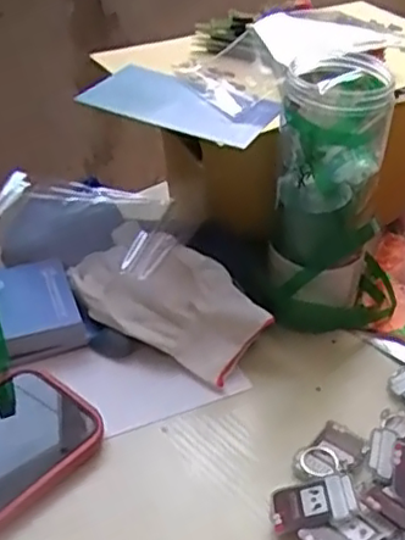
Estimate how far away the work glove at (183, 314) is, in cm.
53.9
